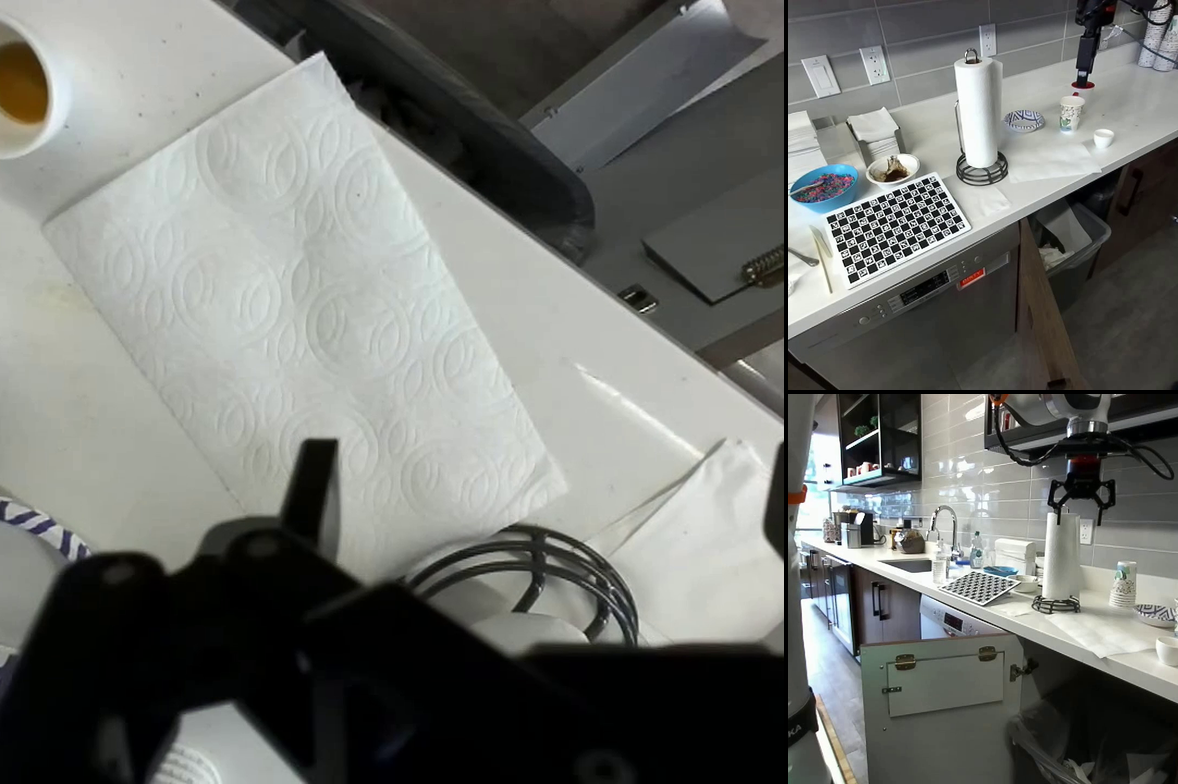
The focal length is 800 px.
Question: What is the depth value of the spot at (656, 82)? (in m) A rough figure will do. Digits only.
Answer: 1.11

Question: Tell me if the spot at (28, 610) is beyond 1 m from the camera. Write 1 for yes and 0 for no.
Answer: 0

Question: checking depth order, the spot at (580, 94) or the spot at (100, 178) nearer the camera?
Answer: spot at (100, 178)

Question: Which would the camera see as farther away: the spot at (524, 235) or the spot at (539, 99)?
Answer: spot at (539, 99)

Question: What is the depth value of the spot at (564, 622)? (in m) A rough figure will do. Digits only.
Answer: 0.47

Question: What is the direct line distance between the spot at (656, 82) and the spot at (564, 622)? (in m) A rough figure will do. Digits only.
Answer: 0.90

Question: What's the straight distance from the spot at (580, 94) over to the spot at (539, 99)? (in m) A rough figure will do. Digits only.
Answer: 0.10

Question: How far is the spot at (524, 235) located from the spot at (28, 610)? (in m) A rough figure will do. Digits only.
Answer: 0.38

